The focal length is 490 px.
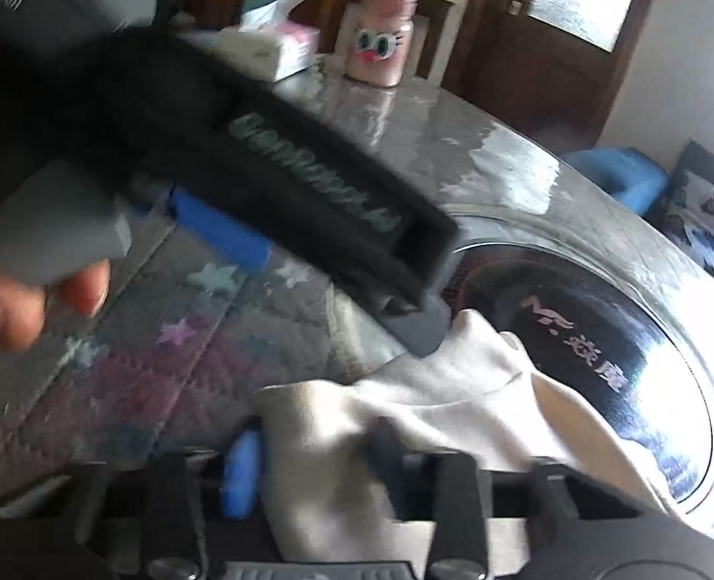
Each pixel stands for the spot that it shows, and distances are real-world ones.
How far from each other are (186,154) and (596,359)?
285 millimetres

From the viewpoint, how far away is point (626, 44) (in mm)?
1604

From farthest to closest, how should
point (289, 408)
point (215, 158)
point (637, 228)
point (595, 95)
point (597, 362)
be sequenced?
point (595, 95), point (637, 228), point (597, 362), point (289, 408), point (215, 158)

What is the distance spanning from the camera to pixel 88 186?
0.114 m

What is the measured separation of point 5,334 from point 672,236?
5.457 feet

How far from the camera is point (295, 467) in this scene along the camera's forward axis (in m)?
0.148

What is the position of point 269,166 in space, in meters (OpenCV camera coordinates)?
(-0.017, -0.024, 0.091)

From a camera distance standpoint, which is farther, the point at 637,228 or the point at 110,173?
the point at 637,228

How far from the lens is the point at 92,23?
8.1 centimetres

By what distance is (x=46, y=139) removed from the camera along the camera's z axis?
100 millimetres

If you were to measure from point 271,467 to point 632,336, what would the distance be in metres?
0.291

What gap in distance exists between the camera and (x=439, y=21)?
2.129 meters

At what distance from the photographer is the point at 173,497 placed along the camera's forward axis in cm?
7.0

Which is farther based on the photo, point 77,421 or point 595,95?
point 595,95

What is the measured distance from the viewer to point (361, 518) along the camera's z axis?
0.426 feet

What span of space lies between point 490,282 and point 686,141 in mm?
1805

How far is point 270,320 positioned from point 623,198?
1166 millimetres

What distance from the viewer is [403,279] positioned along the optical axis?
0.096 m

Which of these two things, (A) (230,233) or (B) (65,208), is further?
(A) (230,233)

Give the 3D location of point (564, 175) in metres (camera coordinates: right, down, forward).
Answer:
(0.261, -0.144, 0.559)

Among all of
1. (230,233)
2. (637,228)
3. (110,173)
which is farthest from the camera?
(637,228)

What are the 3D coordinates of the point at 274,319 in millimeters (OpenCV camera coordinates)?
(-40, 14, 235)

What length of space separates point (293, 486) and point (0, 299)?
0.336 ft
